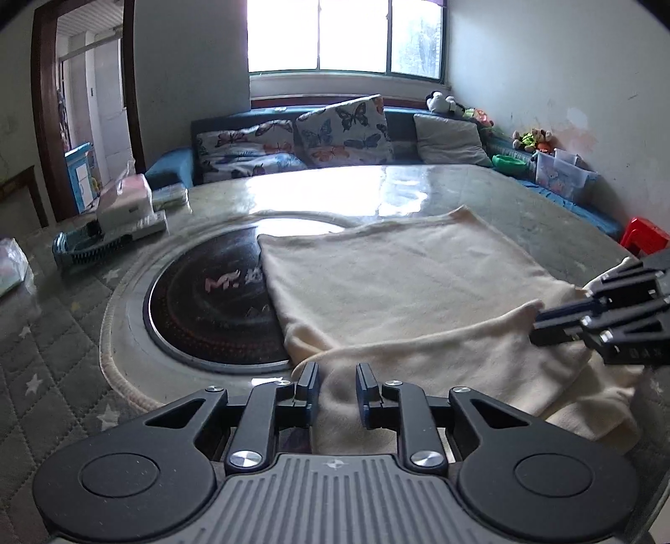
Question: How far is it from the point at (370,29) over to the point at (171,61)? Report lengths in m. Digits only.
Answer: 1.928

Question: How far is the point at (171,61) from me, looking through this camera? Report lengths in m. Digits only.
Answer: 1.365

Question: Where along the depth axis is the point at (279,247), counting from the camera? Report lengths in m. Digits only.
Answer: 0.328

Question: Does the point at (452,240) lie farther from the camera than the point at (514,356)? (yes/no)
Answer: yes

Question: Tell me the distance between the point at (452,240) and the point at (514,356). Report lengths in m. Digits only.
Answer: 0.185

